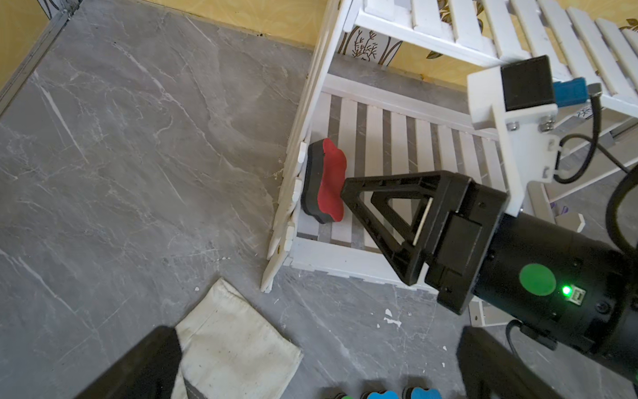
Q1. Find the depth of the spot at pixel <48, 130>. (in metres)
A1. approx. 0.368 metres

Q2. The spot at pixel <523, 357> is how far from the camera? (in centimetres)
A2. approx. 42.1 centimetres

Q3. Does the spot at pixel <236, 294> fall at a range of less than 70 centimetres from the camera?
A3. yes

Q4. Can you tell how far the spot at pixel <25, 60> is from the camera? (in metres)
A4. approx. 0.433 metres

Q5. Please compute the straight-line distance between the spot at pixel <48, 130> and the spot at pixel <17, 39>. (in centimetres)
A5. approx. 18.5 centimetres

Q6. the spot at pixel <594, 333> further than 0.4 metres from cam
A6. no

